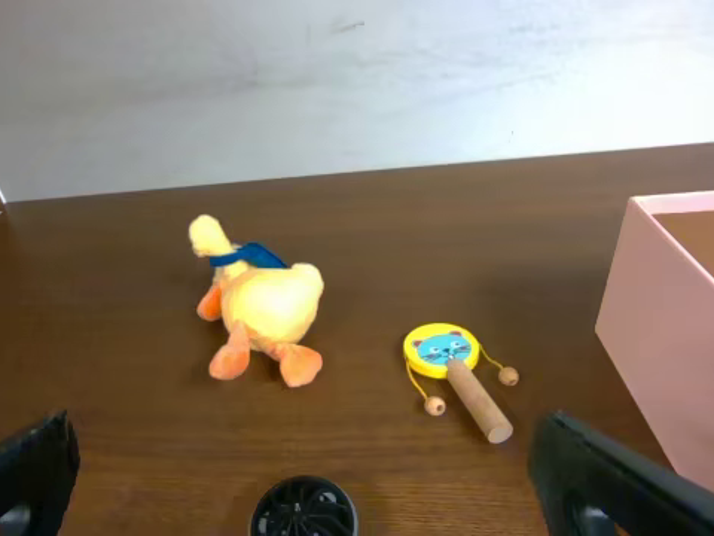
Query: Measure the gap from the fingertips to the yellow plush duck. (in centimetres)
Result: 24cm
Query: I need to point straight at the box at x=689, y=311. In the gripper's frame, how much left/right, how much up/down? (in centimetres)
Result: Right by 18cm; down by 5cm
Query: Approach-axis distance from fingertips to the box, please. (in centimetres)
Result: 13cm
